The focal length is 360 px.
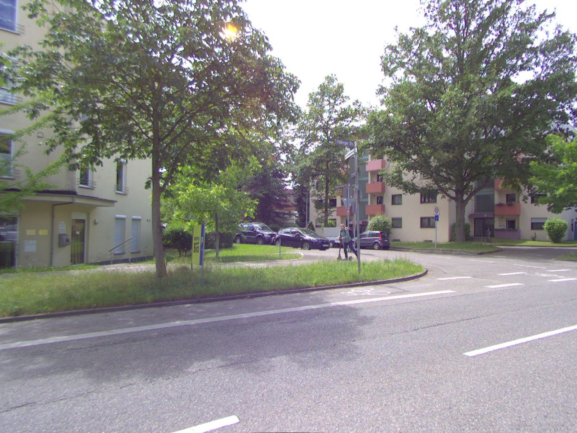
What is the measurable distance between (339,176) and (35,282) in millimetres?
28640

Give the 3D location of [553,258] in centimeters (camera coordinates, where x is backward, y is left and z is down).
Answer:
(-1828, -1361, 209)

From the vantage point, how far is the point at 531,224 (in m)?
38.0

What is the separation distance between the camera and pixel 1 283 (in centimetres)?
732

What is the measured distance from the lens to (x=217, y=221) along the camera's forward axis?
54.7ft

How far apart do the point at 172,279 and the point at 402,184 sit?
99.0 ft

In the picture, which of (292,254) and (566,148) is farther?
(566,148)

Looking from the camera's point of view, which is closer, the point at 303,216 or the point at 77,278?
the point at 77,278

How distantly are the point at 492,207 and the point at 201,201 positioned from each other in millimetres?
36708

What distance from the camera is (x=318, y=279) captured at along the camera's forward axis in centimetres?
960

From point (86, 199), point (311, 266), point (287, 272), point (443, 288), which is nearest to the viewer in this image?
point (443, 288)

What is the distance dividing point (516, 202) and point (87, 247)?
1601 inches

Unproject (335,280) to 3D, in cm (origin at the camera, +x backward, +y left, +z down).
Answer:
(-979, -131, 169)

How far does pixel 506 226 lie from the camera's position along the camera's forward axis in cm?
3872

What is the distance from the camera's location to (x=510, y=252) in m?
22.3

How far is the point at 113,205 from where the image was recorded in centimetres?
1948

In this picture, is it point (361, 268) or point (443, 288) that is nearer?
point (443, 288)

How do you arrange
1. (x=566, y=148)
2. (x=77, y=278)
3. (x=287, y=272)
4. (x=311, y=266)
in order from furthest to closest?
(x=566, y=148)
(x=311, y=266)
(x=287, y=272)
(x=77, y=278)

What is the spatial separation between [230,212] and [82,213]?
25.7 feet

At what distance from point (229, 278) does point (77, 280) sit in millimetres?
3374

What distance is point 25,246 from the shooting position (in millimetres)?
14738

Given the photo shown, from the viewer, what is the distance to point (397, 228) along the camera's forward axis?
42596 millimetres

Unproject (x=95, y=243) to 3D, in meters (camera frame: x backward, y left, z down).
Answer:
(-18.14, 9.88, 1.34)
